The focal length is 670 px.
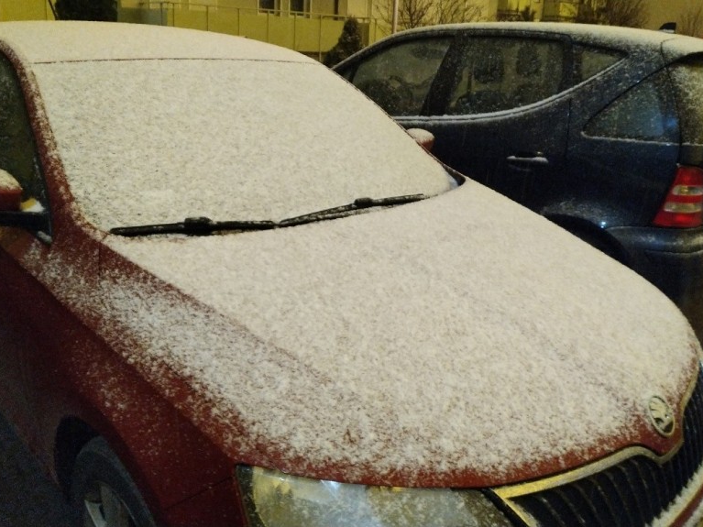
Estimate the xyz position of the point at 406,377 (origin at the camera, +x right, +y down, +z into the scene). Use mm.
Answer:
(118, 243, 1431)

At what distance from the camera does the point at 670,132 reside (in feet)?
10.6

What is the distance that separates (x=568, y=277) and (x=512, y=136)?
6.62ft

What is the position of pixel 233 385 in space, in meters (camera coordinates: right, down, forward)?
(-0.25, 0.25, 1.38)

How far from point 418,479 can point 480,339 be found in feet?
1.40

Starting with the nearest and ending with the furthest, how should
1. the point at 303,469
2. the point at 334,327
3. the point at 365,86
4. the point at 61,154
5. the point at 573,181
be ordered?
the point at 303,469 → the point at 334,327 → the point at 61,154 → the point at 573,181 → the point at 365,86

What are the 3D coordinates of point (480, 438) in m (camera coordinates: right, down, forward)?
(0.26, 0.35, 1.34)

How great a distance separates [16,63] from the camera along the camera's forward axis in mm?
2205

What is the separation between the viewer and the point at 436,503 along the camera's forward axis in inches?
49.8

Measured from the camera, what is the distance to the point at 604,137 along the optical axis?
348cm

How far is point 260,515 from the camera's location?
126 centimetres

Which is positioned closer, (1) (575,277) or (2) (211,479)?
(2) (211,479)

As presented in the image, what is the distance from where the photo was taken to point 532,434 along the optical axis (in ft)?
4.49

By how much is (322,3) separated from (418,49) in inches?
776

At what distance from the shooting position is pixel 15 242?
1.98m

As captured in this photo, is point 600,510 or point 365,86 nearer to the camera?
point 600,510

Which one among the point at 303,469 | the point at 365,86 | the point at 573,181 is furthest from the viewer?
the point at 365,86

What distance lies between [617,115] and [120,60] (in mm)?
2469

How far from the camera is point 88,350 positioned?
1.63 metres

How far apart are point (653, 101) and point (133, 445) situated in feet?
9.83

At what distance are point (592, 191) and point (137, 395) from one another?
274 centimetres

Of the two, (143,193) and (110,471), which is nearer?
(110,471)

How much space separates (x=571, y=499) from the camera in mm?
1353
